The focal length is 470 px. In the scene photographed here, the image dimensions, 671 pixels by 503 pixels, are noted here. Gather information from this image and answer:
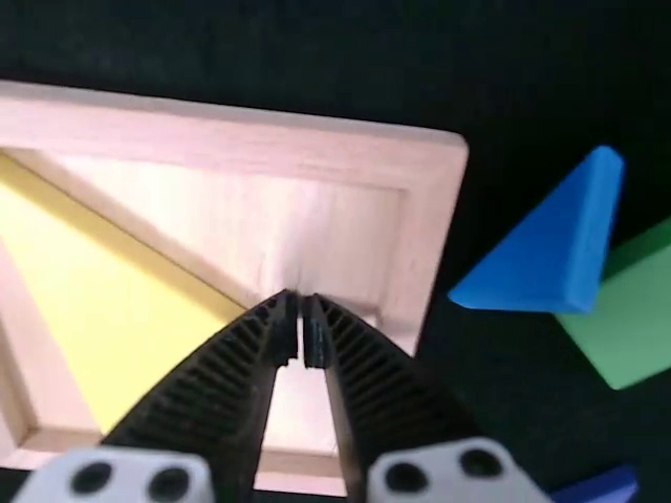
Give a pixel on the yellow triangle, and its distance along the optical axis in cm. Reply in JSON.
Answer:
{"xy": [115, 299], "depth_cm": 12.1}

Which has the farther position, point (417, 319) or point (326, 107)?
point (417, 319)

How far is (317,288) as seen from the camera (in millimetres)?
122

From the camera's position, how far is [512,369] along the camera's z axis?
0.134 m

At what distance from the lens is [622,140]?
9.8 centimetres

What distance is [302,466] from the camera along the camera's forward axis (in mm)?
155

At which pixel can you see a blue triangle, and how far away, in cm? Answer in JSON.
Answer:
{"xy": [550, 245], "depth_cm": 9.6}

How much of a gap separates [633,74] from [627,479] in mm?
132

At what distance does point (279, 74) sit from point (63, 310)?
8.3 centimetres

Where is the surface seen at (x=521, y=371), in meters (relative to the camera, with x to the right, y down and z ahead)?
(0.054, 0.036, 0.134)

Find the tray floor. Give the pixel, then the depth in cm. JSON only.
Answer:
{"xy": [336, 224], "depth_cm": 11.2}

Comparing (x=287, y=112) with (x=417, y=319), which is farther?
(x=417, y=319)

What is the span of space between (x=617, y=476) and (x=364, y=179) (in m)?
0.137

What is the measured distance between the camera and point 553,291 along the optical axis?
90mm

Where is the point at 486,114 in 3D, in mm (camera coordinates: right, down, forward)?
(32, -26, 96)

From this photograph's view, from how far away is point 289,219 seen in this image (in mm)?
112

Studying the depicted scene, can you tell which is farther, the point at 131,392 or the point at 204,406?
the point at 131,392

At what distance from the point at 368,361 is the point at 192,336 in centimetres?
5.1

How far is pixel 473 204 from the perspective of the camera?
0.352 ft

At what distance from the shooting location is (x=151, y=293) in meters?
0.119
